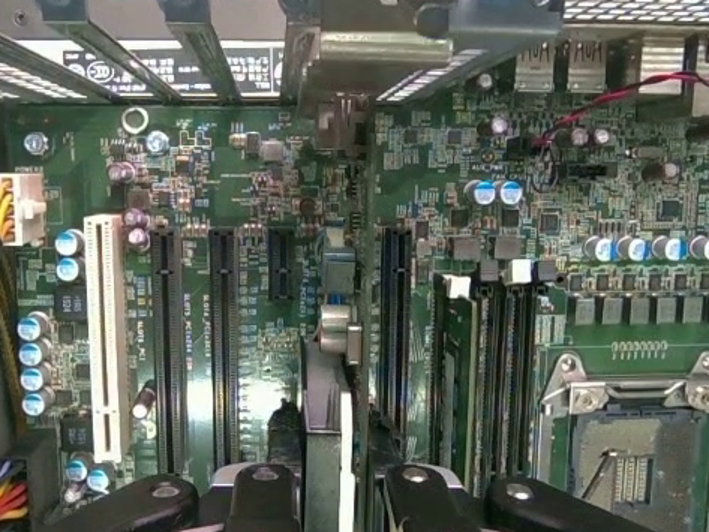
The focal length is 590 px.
is the white connector thinner than 1 inch across
yes
Longest side of the white connector — how long (inches)? No need to be exact.
I'd guess 3 inches.
Work out how far the silver processor socket is from the camera's viewpoint. (Unit: inches) No need to be exact.
I'd estimate 9 inches.
